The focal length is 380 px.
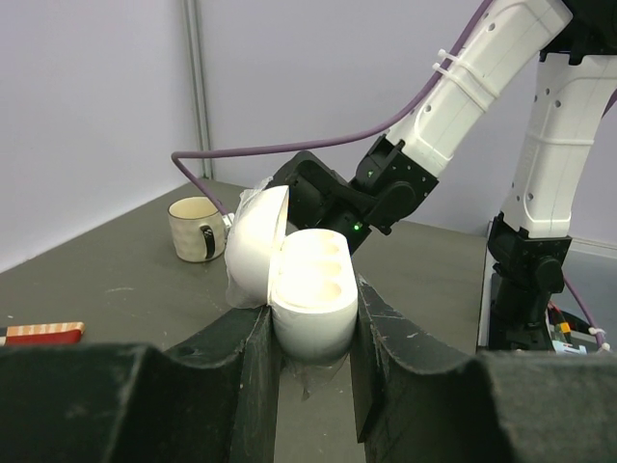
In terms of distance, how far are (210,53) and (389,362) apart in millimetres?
984

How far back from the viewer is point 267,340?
0.306ft

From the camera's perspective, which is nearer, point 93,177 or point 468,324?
point 468,324

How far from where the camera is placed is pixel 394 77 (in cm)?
75.0

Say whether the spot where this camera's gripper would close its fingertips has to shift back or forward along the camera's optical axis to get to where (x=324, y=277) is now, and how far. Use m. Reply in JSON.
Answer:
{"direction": "back", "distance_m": 0.037}

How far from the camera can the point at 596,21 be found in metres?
0.316

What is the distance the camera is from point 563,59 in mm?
356

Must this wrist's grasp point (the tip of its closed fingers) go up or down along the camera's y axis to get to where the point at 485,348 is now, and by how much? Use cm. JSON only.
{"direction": "down", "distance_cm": 13.1}

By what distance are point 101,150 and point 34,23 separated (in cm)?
23.0

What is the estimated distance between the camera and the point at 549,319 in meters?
0.535

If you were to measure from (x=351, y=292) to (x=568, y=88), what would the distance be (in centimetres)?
38.0

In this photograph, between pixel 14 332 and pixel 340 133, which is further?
pixel 340 133

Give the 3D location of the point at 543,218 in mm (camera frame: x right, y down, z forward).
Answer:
(262, -16, 425)

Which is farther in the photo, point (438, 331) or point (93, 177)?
point (93, 177)

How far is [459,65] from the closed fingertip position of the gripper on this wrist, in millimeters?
294

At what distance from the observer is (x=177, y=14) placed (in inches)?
33.46

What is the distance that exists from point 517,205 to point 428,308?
193 mm

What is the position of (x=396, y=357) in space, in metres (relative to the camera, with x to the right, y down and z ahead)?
(0.016, 0.023, 0.070)

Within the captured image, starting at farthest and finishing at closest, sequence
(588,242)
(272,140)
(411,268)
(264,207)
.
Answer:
1. (272,140)
2. (588,242)
3. (411,268)
4. (264,207)

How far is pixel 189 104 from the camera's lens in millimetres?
943

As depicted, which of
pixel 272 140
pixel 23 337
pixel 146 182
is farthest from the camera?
pixel 272 140

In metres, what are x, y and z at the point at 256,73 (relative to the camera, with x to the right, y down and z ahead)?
(-0.131, -0.368, 0.873)

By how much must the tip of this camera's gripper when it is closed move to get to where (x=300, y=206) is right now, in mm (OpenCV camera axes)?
(-14, -44, 226)

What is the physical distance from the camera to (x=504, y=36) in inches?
12.97

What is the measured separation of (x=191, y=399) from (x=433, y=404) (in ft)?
0.100

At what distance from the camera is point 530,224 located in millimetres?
428
